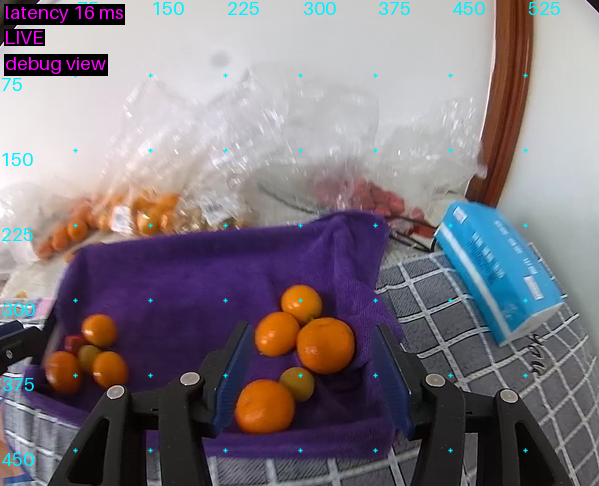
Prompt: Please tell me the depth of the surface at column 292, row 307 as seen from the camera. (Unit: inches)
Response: 8.1

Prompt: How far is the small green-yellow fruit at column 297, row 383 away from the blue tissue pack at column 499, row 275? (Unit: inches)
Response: 7.8

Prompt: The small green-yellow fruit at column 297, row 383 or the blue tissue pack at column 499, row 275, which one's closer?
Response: small green-yellow fruit

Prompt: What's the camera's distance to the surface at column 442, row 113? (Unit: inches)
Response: 12.0

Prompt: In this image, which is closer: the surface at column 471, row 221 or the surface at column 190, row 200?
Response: surface at column 471, row 221

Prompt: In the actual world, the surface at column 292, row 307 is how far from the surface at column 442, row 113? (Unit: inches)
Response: 13.2

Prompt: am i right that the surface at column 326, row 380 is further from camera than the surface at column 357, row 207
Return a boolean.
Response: False

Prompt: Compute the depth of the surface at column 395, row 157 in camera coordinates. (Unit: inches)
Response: 13.7

